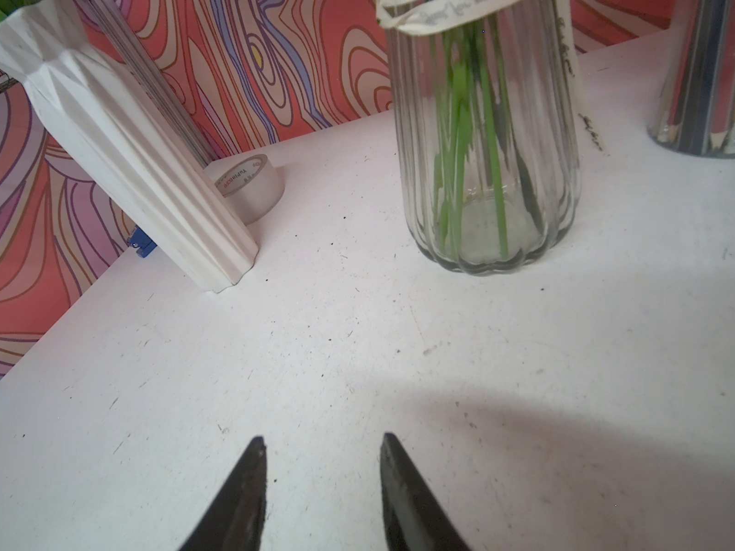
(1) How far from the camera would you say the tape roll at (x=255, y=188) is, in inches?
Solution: Close to 15.2 inches.
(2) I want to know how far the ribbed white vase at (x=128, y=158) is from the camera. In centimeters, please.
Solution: It's 23.2 centimeters away.
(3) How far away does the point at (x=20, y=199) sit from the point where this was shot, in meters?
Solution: I'd estimate 0.438 meters.
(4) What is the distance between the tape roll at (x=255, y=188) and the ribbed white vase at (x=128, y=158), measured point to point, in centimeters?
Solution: I'd say 16.4 centimeters.
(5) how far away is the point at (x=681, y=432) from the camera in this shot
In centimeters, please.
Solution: Roughly 14.0 centimeters from the viewpoint.
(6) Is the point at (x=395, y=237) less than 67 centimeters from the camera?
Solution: Yes
